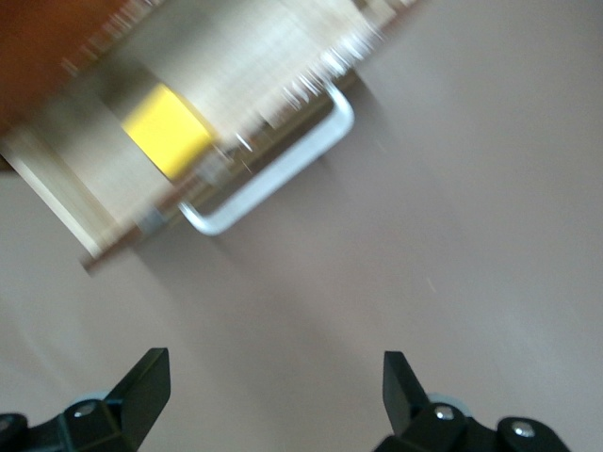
Gripper's trailing side when heading for the yellow block at [166, 126], camera view: right or left? Answer: right
In the camera view, is neither 'the gripper is left of the yellow block at [166, 126]' nor 'the yellow block at [166, 126] is right of the gripper' false? Answer: no
